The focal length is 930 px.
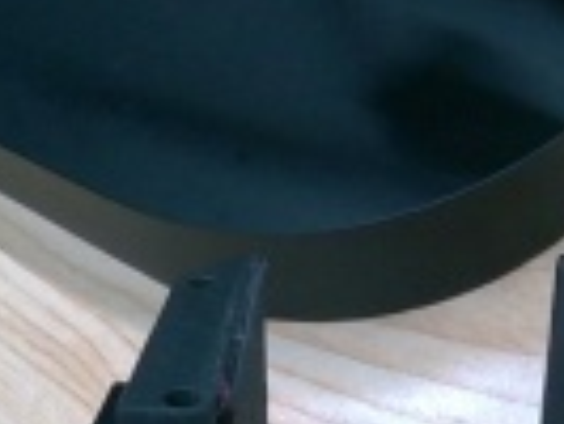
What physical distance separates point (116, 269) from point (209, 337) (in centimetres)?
15.9

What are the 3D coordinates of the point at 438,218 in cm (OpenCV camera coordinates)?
(3.2, 0.2, 18.5)

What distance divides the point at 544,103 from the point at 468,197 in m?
0.069

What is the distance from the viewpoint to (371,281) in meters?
0.197

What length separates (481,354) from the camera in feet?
0.629

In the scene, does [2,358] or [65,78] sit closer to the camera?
[2,358]

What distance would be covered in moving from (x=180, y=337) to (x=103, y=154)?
0.641 ft

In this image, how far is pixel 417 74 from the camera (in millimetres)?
262

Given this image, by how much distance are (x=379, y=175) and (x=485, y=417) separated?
77 mm

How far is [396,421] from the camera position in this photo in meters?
0.185

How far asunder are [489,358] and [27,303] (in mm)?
120

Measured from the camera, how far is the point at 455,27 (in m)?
0.273

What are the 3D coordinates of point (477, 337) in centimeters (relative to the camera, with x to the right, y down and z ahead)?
(4.2, 2.7, 19.5)

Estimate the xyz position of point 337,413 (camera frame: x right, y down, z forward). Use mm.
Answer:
(12, 42, 190)

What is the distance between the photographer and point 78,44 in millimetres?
322

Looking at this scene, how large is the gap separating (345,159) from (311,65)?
45 mm

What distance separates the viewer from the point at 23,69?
320 mm

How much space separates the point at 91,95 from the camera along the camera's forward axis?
298 mm

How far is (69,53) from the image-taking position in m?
0.319

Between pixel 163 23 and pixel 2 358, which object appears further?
pixel 163 23
